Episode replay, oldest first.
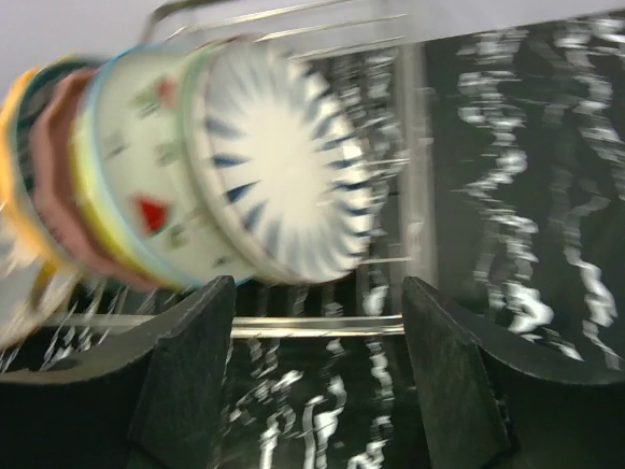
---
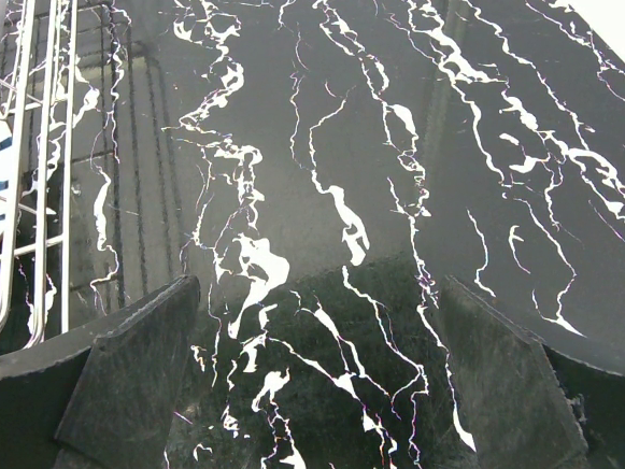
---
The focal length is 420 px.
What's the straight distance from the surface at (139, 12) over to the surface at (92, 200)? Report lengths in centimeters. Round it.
Approximately 19 cm
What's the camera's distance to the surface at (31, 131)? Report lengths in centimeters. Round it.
Approximately 30 cm
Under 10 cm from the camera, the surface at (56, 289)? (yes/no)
No
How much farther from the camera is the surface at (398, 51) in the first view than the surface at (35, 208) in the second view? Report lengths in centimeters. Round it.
26 cm
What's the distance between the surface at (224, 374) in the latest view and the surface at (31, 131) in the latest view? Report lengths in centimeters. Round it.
Approximately 23 cm
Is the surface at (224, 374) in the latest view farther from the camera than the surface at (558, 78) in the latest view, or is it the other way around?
The surface at (558, 78) in the latest view
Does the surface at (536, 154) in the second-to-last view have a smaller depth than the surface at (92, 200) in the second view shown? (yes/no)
No
